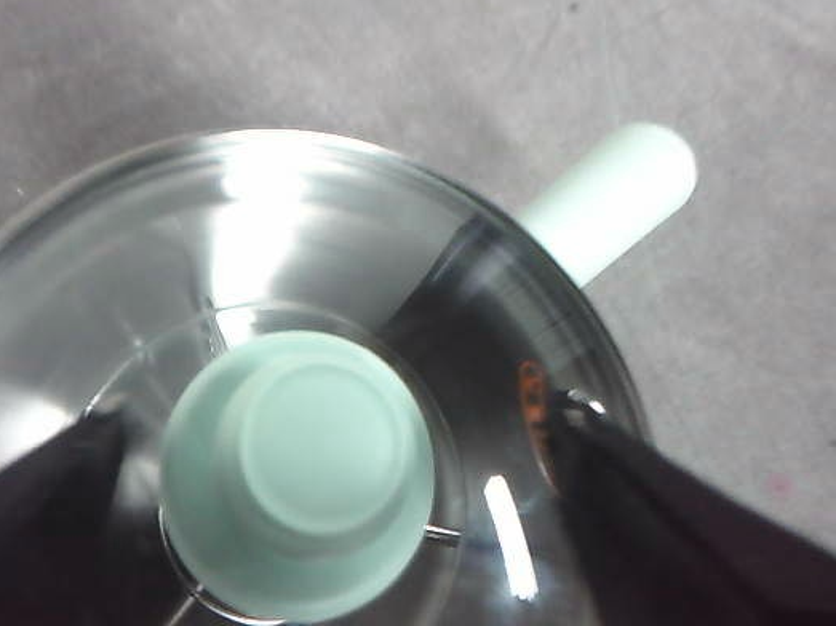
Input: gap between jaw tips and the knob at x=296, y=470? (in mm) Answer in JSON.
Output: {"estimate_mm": 18}
